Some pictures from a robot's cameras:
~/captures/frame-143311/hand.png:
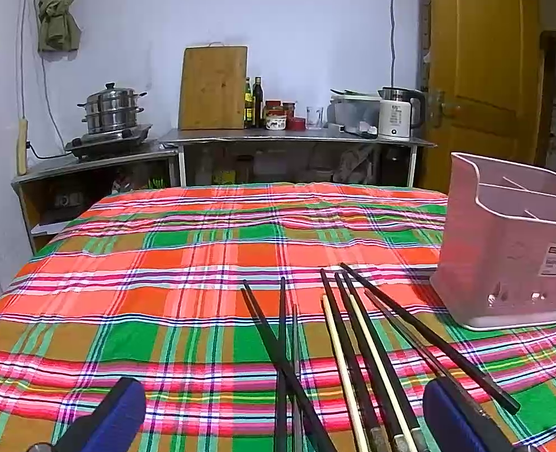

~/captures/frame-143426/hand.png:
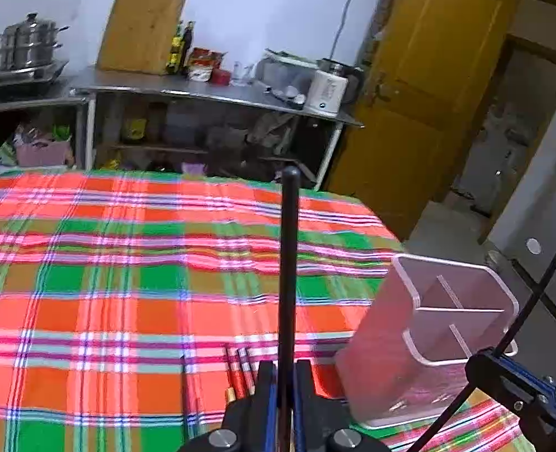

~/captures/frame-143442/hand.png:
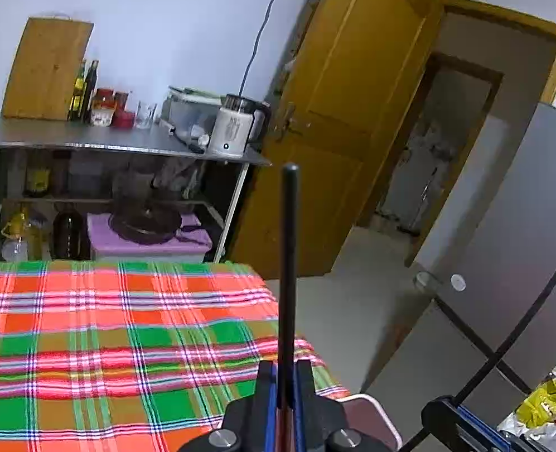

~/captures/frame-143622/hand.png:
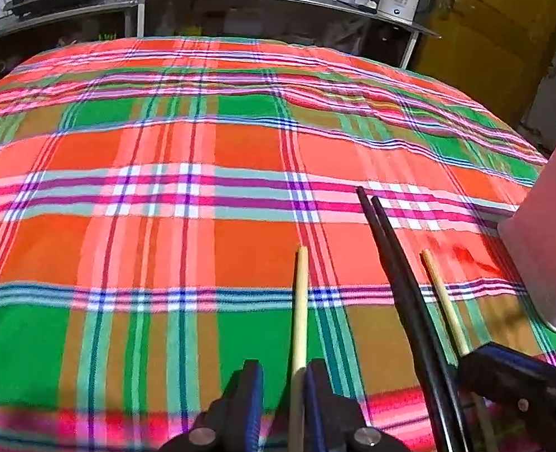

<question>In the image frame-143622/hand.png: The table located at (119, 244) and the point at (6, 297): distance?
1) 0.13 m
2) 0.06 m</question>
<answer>2)</answer>
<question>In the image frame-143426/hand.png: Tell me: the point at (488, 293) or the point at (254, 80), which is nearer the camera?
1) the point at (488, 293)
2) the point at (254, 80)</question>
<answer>1)</answer>
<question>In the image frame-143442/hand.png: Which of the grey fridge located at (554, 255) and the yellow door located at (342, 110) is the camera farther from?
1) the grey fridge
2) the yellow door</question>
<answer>2)</answer>
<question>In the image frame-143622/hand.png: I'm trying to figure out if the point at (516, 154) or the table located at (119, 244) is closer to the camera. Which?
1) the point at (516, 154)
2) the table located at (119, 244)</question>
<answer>2)</answer>
